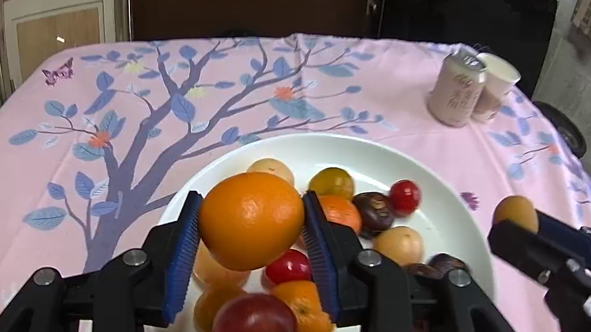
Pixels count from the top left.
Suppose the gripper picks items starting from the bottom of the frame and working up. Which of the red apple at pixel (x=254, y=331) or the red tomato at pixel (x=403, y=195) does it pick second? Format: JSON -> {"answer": "the red tomato"}
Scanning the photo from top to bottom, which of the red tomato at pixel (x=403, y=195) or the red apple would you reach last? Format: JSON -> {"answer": "the red apple"}
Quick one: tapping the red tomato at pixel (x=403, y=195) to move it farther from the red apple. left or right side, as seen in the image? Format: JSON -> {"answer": "left"}
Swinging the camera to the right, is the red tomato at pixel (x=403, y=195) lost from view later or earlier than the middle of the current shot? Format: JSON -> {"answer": "later"}
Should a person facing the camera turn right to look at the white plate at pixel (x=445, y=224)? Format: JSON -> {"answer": "no"}
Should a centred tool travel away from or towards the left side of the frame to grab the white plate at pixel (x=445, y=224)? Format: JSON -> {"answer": "away from"}
